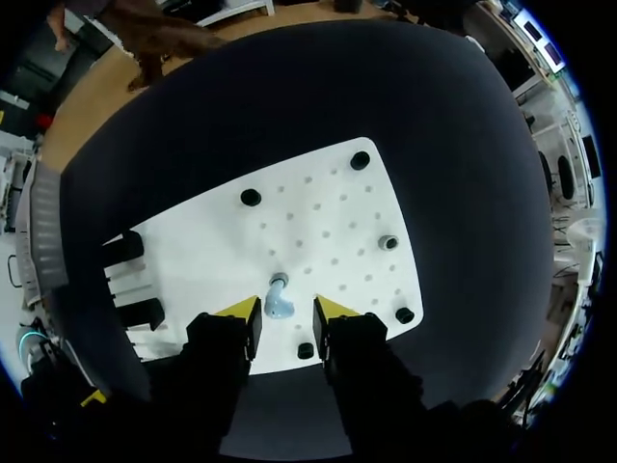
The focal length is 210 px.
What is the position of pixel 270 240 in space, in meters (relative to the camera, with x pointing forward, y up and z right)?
(0.143, -0.011, -0.018)

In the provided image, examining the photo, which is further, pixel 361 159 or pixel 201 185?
pixel 201 185

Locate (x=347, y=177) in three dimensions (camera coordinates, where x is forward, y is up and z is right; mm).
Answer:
(141, 34, 37)

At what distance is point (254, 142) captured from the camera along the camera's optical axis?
0.495 ft

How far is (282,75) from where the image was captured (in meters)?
0.152

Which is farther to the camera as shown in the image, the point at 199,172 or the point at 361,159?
the point at 199,172

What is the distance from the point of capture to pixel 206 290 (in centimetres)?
14.4

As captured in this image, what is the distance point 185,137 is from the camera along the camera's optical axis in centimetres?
15.5

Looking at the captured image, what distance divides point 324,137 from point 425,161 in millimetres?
90

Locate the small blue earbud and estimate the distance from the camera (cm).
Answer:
[281, 300], 11.0 cm

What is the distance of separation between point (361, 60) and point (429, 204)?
15.7 centimetres

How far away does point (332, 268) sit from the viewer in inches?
5.51

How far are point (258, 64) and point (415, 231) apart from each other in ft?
0.696

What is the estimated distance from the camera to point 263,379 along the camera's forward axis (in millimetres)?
145

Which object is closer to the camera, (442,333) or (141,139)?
(442,333)

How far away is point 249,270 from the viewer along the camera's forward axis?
0.469 ft

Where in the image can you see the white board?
[328, 222]

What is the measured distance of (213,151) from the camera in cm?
15.3

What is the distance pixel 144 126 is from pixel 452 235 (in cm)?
32.8
